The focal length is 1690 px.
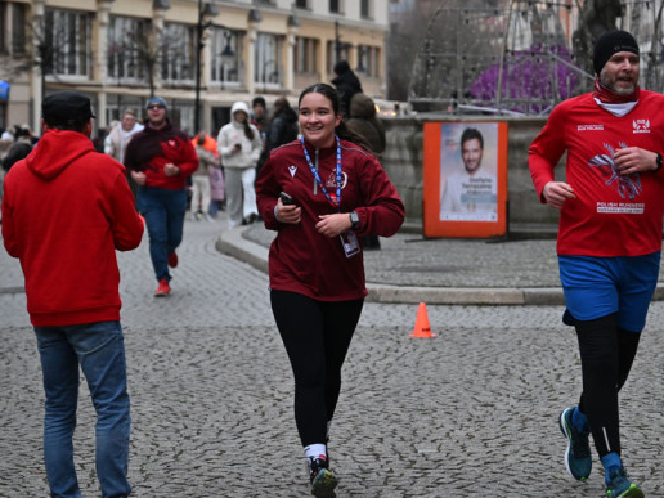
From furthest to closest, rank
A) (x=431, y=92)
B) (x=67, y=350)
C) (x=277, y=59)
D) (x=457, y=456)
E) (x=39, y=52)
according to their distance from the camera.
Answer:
(x=277, y=59) → (x=39, y=52) → (x=431, y=92) → (x=457, y=456) → (x=67, y=350)

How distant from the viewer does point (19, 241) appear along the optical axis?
21.3 feet

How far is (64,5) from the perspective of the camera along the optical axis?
2143 inches

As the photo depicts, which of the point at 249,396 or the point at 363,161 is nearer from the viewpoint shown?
the point at 363,161

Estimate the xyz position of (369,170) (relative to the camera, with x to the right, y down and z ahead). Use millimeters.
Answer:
(163, -336, 7206)

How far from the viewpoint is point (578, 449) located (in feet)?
23.6

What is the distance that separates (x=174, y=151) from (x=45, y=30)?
3618cm

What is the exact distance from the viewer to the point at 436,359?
37.1 ft

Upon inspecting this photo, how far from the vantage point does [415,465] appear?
7.70 metres

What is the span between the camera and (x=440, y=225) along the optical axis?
21.0 metres

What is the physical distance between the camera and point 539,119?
818 inches

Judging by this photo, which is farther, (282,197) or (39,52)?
(39,52)

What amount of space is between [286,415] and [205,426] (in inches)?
21.5

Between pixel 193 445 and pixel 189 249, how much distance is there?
46.6 feet

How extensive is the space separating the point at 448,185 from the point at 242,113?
17.1 ft

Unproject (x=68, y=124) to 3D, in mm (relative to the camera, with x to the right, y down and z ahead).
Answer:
(-997, -473, 6426)

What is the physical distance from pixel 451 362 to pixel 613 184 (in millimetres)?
4440

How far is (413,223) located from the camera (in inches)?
880

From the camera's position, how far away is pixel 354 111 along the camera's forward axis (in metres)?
19.0

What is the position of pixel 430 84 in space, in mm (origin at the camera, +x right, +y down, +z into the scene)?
(1506, -2520, 25747)

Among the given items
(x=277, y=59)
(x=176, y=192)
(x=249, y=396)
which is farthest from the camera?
(x=277, y=59)

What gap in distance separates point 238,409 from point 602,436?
3.11 meters
